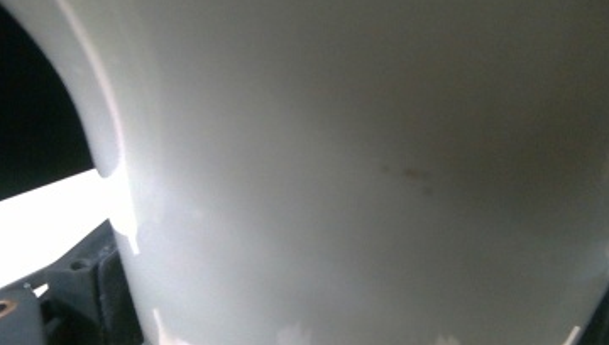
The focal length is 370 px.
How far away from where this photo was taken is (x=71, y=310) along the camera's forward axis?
0.063 meters

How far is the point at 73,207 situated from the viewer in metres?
0.408

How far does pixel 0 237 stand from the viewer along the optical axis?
1.168ft

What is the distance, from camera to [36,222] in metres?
0.380
